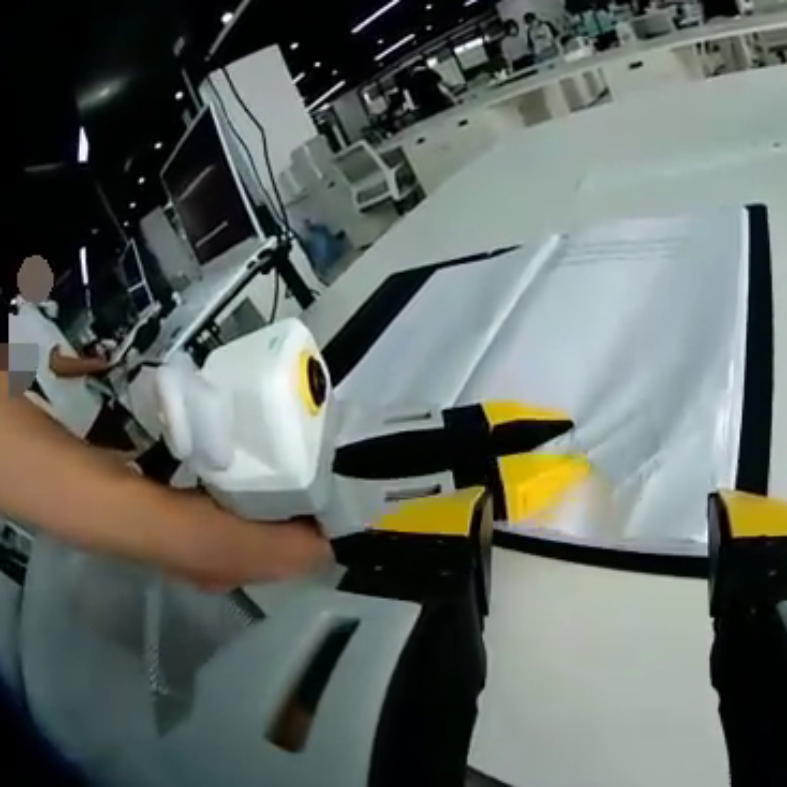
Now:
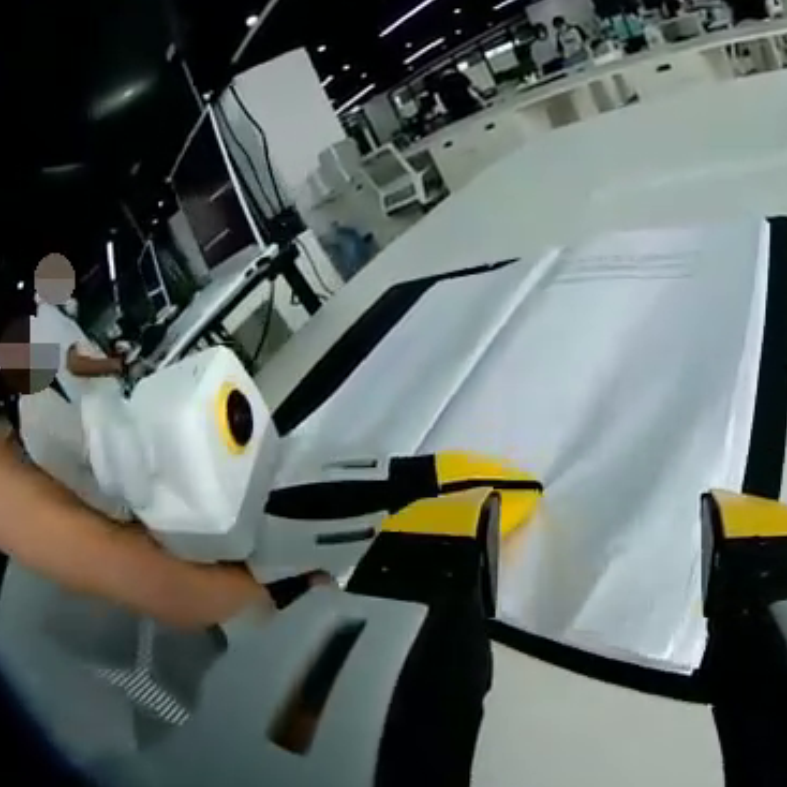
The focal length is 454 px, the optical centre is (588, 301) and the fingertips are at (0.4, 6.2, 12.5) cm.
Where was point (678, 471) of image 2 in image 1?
[690, 418]
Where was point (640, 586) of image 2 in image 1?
[672, 504]
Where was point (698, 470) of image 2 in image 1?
[704, 420]
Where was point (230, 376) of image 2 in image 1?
[308, 344]
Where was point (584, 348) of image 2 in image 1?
[595, 319]
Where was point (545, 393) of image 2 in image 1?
[565, 358]
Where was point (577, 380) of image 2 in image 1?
[590, 349]
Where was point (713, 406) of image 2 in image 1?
[712, 366]
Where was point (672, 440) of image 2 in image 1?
[681, 393]
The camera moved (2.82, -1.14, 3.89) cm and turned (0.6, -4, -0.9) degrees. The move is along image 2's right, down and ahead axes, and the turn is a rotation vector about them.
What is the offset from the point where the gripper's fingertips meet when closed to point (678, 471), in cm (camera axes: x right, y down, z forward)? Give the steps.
Match in image 1: (690, 418)
Lens distortion: too large to triangulate
Estimated depth ≈ 17.3 cm
Right of the camera ≈ 3.7 cm
Down from the camera ≈ 6.9 cm
Offset = (right, down, depth) - fingertips = (3.7, 6.9, 17.3) - (0.4, 6.2, 12.5) = (3.3, 0.7, 4.8) cm
Would the fingertips close on that exact spot? no
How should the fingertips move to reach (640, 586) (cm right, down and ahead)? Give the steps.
Match in image 1: (672, 504)
Lens distortion: too large to triangulate
Estimated depth ≈ 13.6 cm
Right of the camera ≈ 1.8 cm
Down from the camera ≈ 10.0 cm
Offset = (right, down, depth) - fingertips = (1.8, 10.0, 13.6) - (0.4, 6.2, 12.5) = (1.4, 3.8, 1.1) cm
Would the fingertips close on that exact spot? no
